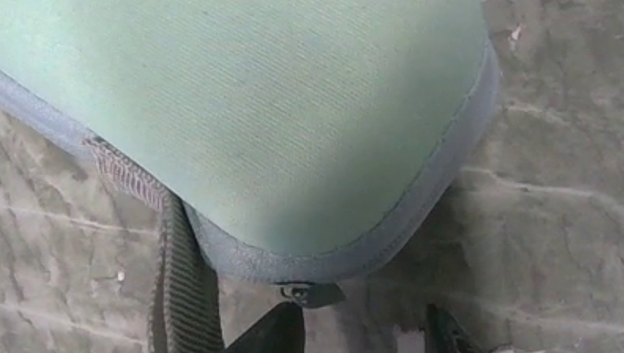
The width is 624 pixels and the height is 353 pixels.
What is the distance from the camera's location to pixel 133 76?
4.79 inches

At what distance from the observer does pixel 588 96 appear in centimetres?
14.4

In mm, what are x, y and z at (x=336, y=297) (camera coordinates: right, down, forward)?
(6, 29, 162)

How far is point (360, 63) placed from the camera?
112mm

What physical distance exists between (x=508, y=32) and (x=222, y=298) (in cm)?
9.5

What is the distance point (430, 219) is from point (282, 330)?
4.9 centimetres

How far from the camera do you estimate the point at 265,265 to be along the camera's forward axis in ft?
0.397

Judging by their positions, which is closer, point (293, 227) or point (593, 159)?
point (293, 227)

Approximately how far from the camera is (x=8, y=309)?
0.202 meters

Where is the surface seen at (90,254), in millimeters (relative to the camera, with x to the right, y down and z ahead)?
(-60, 22, 192)

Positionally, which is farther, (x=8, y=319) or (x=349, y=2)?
(x=8, y=319)

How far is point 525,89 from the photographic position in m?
0.150

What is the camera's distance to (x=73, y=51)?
0.414ft

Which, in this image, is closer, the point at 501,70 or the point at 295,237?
the point at 295,237

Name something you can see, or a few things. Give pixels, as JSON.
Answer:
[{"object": "grey strap", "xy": [182, 308]}]

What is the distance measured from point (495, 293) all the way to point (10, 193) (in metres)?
0.140

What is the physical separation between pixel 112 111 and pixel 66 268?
0.087 metres

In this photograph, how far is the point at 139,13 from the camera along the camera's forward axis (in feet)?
0.399
